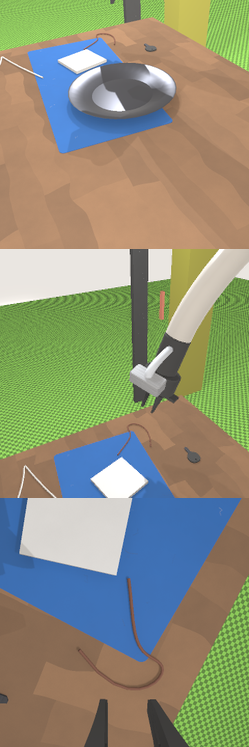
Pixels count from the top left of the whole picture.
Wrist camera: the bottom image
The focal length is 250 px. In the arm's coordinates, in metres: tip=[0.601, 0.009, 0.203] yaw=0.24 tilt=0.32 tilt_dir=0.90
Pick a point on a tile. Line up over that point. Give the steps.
Tile: at (76, 531)
Where the gripper would land: (90, 648)
Error right in the image ≈ -0.012 m
Error up in the image ≈ 0.108 m
Image right, in the arm's axes = (cos(yaw), sin(yaw)) = (cos(0.24), sin(0.24)) = (0.971, 0.238)
Image up, in the arm's axes = (-sin(yaw), cos(yaw)) = (-0.238, 0.971)
Move = error right × image right + error up × image up = -0.012 × (0.971, 0.238) + 0.108 × (-0.238, 0.971) = (-0.037, 0.102) m
New position = tip + move = (0.601, 0.009) + (-0.037, 0.102) = (0.564, 0.111) m
Length of the move = √((-0.037)² + 0.102²) = 0.109 m
Lined up to begin with (within 0.02 m)? 0.109 ≥ 0.02, so no
